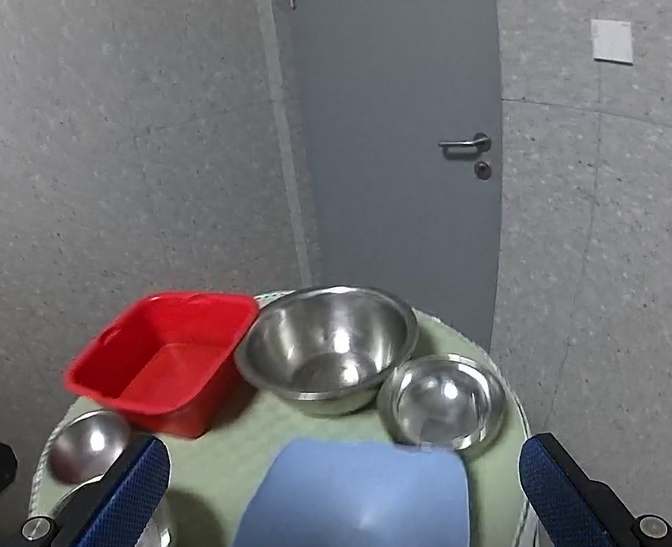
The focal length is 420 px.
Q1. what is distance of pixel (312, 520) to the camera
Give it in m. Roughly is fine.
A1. Roughly 0.27 meters.

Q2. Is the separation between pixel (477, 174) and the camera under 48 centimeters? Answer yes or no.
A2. No.

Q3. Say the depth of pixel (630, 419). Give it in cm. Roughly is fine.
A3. Roughly 80 centimeters.

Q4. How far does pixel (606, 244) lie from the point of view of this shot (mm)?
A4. Roughly 733 millimeters.

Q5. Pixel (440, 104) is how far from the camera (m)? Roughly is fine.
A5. Roughly 0.96 meters.

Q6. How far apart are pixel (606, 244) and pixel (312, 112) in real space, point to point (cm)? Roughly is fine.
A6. Roughly 96 centimeters.

